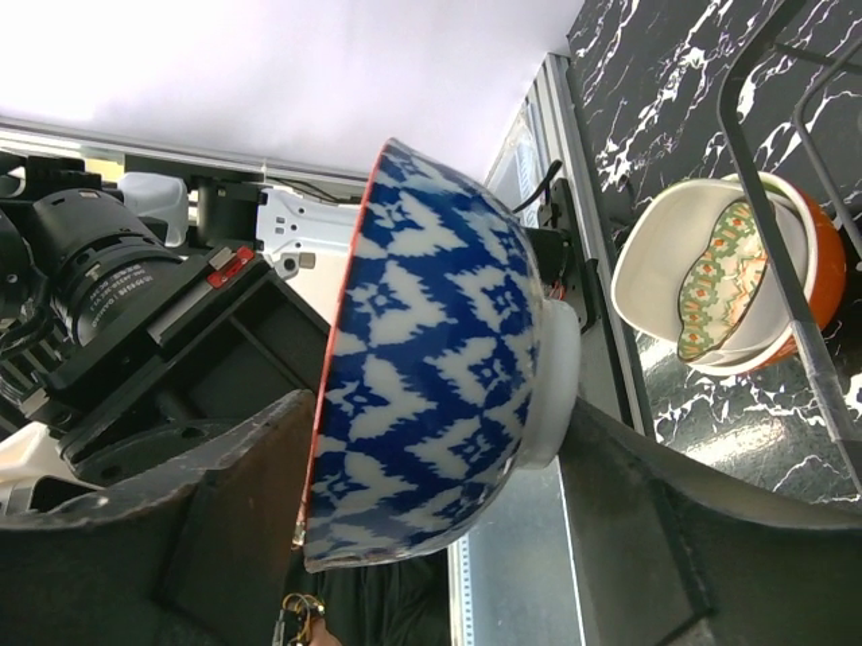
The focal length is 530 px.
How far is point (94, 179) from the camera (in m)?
0.28
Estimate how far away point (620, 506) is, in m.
0.09
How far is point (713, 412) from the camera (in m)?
0.38
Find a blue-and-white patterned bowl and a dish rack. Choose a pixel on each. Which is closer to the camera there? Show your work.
Blue-and-white patterned bowl: pixel (447, 337), depth: about 9.8 cm
Dish rack: pixel (815, 357), depth: about 18.5 cm
Depths: 9.8 < 18.5
Closer to the camera: blue-and-white patterned bowl
